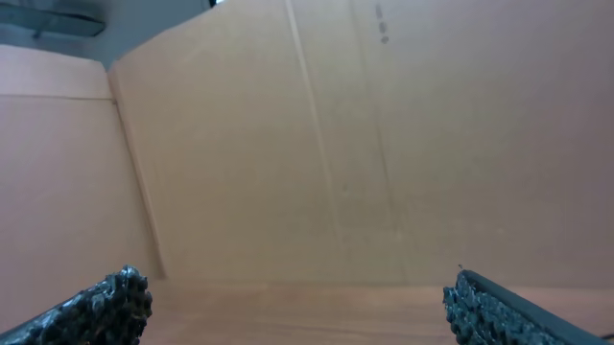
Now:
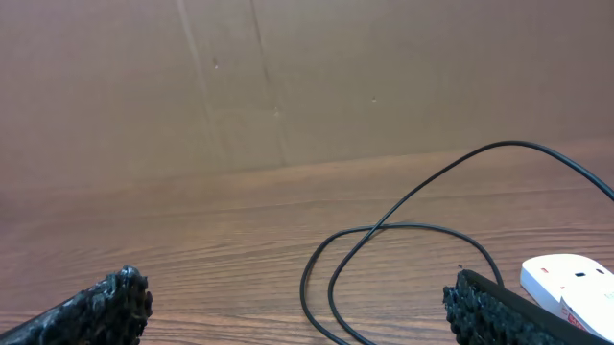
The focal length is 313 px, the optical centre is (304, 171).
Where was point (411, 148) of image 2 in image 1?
[550, 280]
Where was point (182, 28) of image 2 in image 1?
[320, 162]
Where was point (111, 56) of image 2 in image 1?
[263, 181]
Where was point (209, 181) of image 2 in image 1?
[334, 292]
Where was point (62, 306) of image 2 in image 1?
on the gripper
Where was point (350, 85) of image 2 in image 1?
[474, 214]
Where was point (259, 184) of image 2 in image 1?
[383, 303]
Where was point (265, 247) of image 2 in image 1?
out of view
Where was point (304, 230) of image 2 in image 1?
out of view
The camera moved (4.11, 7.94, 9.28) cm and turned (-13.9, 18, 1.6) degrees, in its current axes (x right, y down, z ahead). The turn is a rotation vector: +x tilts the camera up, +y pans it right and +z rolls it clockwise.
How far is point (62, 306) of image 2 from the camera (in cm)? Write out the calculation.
Same point in image 1: it moves with the camera, so can't triangulate
Estimated depth ≈ 6.7 cm
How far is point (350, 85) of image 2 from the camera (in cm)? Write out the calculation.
Same point in image 1: (474, 214)
Lens distortion: small
Corrected for the turn = (474, 214) rotated by (13.9, -18, -1.6) degrees = (362, 134)
Disparity in y = 134 − 85 = 49 px
Pixels from centre = 134 − 171 = -37 px
Depth = (focal length × move down − pixels from centre × move ahead) ÷ disparity = (313 × 7.94 − (-37) × 9.28) ÷ 49 = (2485.22 − (-343.36)) ÷ 49 = 2828.58 ÷ 49 = 57.7 cm
